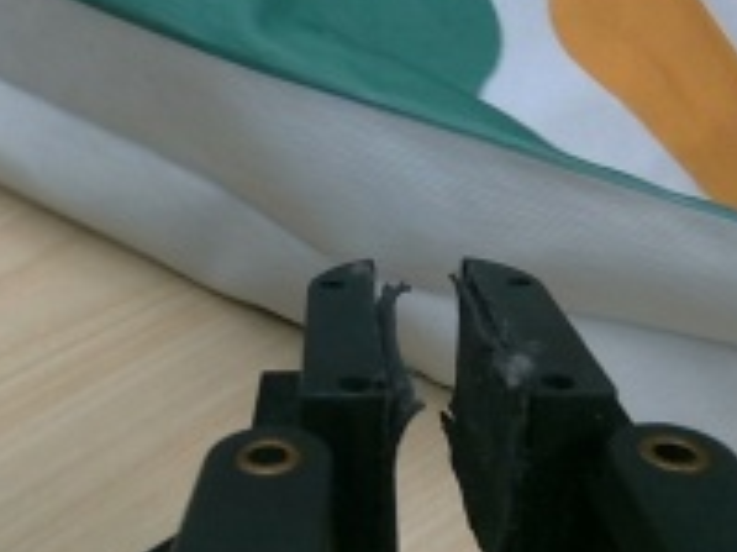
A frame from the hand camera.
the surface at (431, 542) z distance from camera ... 17.2 centimetres
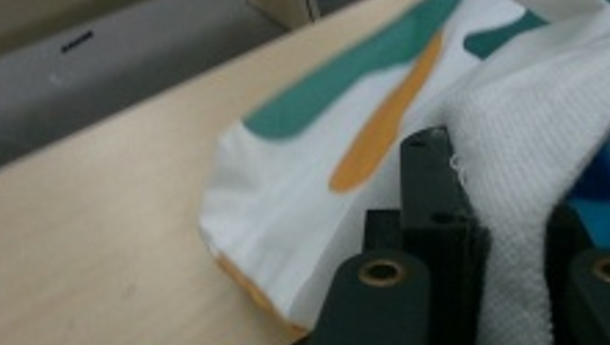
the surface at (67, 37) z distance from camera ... 248.0 centimetres
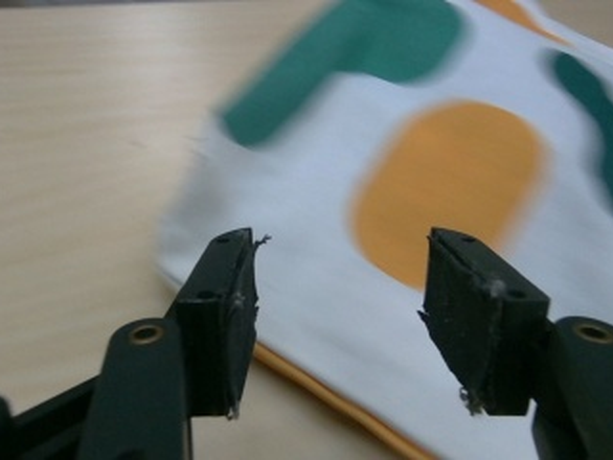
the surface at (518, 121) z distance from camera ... 29.2 centimetres
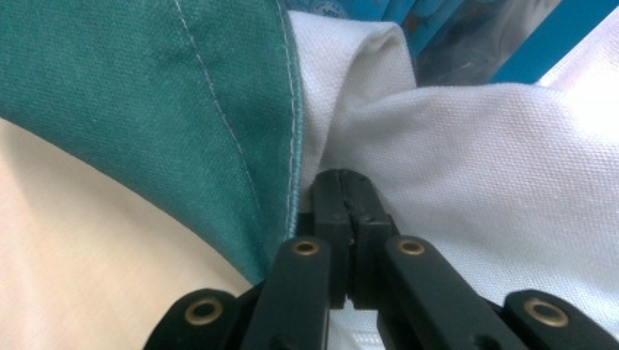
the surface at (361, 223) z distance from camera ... 7.8 centimetres
